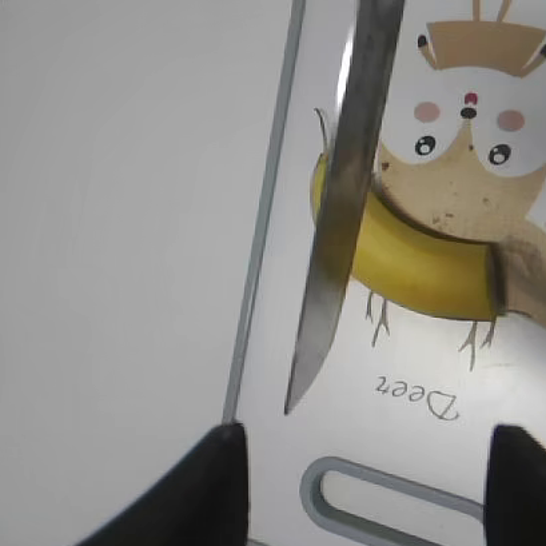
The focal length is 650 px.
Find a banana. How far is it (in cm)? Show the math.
Location: (434, 277)
Edges: (410, 308), (442, 237)
Apparent size = sqrt((442 - 410)^2 + (308 - 237)^2) = 78 px
True size ≈ 3.6 cm
Distance from the camera = focal length * true size / apparent size = 650 * 3.6 / 78 = 30.0 cm
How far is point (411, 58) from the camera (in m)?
0.334
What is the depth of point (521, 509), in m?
0.099
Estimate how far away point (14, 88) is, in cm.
43.1
